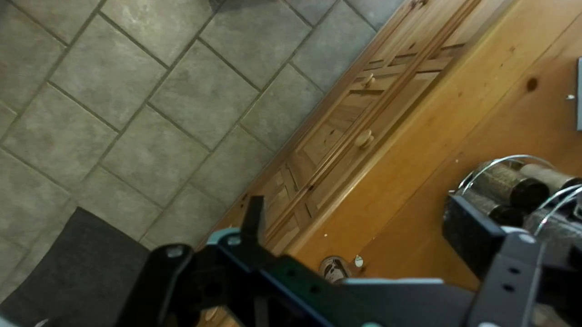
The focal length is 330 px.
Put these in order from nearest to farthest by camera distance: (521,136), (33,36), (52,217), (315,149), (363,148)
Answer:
(521,136) → (363,148) → (315,149) → (33,36) → (52,217)

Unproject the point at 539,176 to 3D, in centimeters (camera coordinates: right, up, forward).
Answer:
(29.6, -1.3, 40.2)

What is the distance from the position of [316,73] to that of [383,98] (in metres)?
0.581

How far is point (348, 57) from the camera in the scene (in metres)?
1.282

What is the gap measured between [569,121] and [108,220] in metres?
1.424

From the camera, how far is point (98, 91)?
120.7cm

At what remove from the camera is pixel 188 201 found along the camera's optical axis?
1.328 m

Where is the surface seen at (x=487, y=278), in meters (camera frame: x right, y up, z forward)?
(0.051, -0.030, 0.088)

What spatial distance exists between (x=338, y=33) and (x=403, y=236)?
3.146 feet

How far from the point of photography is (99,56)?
1.182m

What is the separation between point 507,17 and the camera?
18.19 inches

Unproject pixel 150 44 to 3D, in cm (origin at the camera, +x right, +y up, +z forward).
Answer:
(-51.2, 43.6, 119.4)

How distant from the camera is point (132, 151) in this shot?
126.4cm

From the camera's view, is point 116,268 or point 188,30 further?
point 116,268

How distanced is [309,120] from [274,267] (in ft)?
3.803

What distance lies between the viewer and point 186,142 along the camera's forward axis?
1.281 meters

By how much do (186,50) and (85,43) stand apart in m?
0.340

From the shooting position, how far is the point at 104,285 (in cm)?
134.6

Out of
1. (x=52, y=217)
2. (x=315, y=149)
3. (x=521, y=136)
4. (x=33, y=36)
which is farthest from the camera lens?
(x=52, y=217)

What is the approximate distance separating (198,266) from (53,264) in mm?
1548

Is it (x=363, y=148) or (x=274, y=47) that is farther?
(x=274, y=47)

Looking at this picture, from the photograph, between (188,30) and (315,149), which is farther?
(188,30)

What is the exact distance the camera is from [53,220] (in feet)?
4.206
